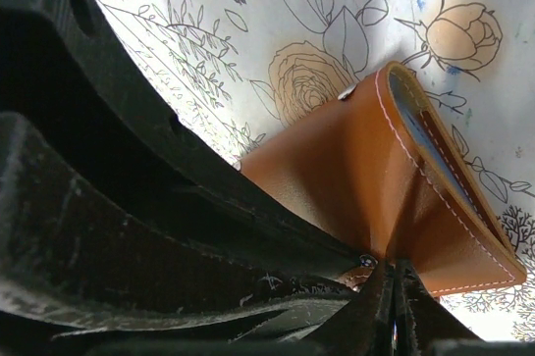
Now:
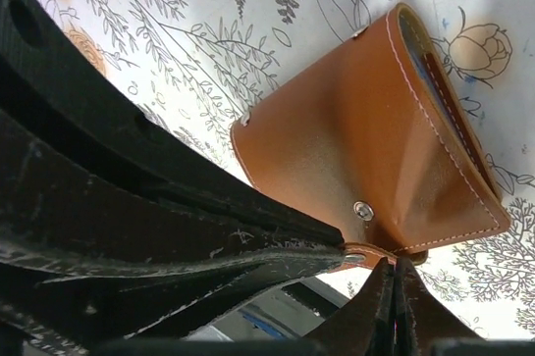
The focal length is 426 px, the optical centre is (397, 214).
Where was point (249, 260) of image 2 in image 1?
moved
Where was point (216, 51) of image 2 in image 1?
[168, 36]
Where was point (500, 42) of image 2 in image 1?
[487, 26]
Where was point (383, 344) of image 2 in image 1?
on the gripper
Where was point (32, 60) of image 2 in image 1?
moved
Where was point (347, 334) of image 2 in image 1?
on the gripper
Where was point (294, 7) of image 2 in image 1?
out of view
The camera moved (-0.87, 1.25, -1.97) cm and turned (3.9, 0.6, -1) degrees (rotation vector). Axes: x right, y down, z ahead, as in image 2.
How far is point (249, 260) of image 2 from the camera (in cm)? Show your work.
Same point in image 1: it moved, so can't triangulate
Depth ≈ 11.8 cm
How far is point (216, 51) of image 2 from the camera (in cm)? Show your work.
Same point in image 1: (168, 36)
Lens distortion: small
Corrected for the turn = (168, 36) rotated by (-3.9, -0.6, 1) degrees = (171, 64)
Parallax in x = 171 − 216 = -45 px
Pixels from centre = 171 − 397 = -226 px
Depth = (focal length × move right − pixels from centre × move ahead) ÷ parallax = (426 × (-0.87) − (-226) × (-1.97)) ÷ (-45) = (-370.62 − 445.22) ÷ (-45) = -815.84 ÷ (-45) = 18.1 cm
